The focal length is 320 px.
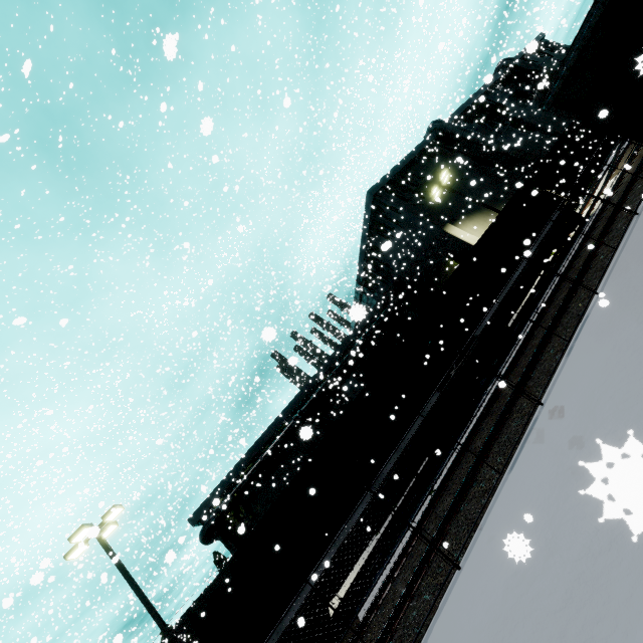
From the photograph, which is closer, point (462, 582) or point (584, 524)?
point (584, 524)

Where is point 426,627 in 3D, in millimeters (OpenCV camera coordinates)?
(1940, 5654, 5941)

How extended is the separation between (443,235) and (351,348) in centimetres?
1391

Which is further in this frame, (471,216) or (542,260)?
(471,216)

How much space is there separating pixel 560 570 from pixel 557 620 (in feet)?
1.88

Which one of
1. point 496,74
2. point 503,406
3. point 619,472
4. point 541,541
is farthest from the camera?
point 496,74

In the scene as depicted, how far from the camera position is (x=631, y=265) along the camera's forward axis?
8930mm

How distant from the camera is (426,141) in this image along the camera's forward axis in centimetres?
3334

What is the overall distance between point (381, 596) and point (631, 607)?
706cm

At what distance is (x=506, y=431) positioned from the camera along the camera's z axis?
8.30 m

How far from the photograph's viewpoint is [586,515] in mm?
4449

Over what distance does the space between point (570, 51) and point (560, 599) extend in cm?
913

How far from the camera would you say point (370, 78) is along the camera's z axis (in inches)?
372

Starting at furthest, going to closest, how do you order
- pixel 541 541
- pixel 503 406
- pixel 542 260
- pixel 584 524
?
pixel 542 260 → pixel 503 406 → pixel 541 541 → pixel 584 524

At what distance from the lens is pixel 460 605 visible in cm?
548

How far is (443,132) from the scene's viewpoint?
114 ft

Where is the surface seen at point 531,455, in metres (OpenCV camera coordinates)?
(4.32, 2.75, 6.60)

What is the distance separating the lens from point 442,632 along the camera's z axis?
545 cm

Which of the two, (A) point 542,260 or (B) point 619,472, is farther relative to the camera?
(A) point 542,260

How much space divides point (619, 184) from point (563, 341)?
13.3 m

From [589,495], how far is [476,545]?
264 cm

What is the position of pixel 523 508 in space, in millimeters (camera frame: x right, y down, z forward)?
(3535, 3271, 5613)

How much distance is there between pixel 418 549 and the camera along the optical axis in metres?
8.68
